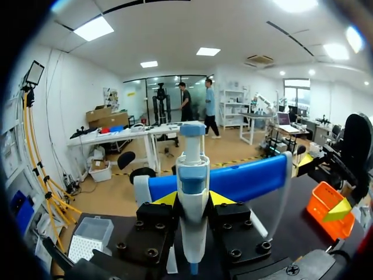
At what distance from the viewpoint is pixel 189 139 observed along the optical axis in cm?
8.0

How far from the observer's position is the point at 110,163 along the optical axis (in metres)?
1.87

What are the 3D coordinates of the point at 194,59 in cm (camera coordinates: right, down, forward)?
(6.0, -306.0, 363.6)

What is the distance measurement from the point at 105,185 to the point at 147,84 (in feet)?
15.70

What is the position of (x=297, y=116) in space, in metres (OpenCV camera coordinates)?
(4.071, -1.145, 3.422)

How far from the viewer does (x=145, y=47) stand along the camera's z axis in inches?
87.32

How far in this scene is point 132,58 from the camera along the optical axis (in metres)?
2.79

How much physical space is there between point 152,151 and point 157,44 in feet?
8.58

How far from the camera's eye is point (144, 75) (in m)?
4.64

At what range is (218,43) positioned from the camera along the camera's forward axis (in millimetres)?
2280

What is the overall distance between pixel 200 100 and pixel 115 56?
421.7 cm

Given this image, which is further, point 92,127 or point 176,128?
point 92,127

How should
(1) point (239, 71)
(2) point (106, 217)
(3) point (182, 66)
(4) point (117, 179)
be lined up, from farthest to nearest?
(3) point (182, 66) > (1) point (239, 71) > (4) point (117, 179) > (2) point (106, 217)

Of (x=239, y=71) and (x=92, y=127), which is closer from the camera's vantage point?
(x=92, y=127)

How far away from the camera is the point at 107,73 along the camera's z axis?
2.98 m

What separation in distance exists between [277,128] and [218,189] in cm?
194.7

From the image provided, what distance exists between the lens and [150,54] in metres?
2.77

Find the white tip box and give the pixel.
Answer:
(90, 236)
